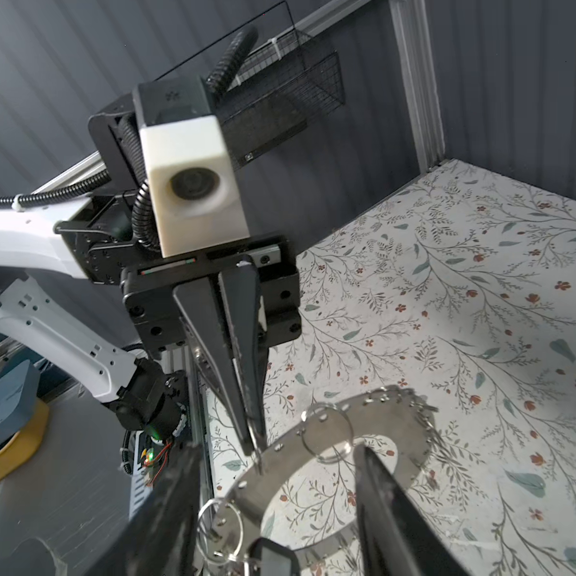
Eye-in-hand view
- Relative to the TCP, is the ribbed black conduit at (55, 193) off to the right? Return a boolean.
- False
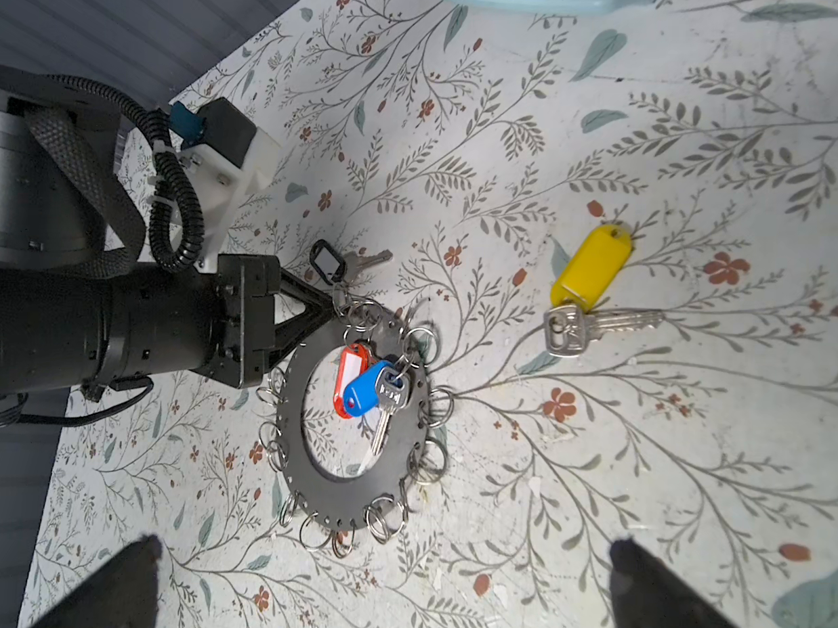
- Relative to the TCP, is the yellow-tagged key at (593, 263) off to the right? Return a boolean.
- True
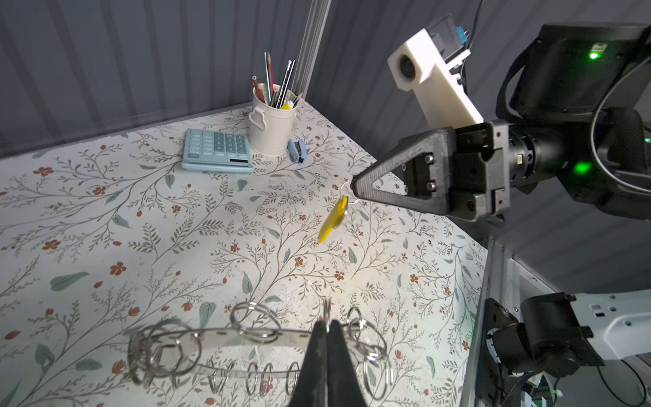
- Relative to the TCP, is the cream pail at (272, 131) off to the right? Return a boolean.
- False
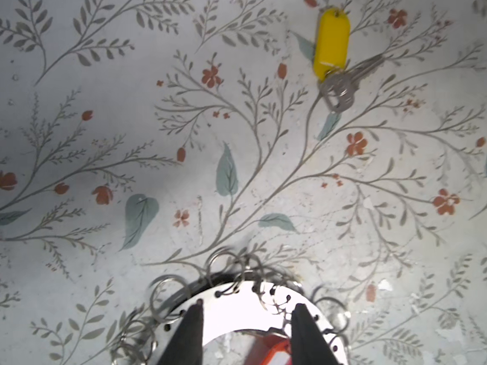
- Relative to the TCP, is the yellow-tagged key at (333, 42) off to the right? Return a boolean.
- True
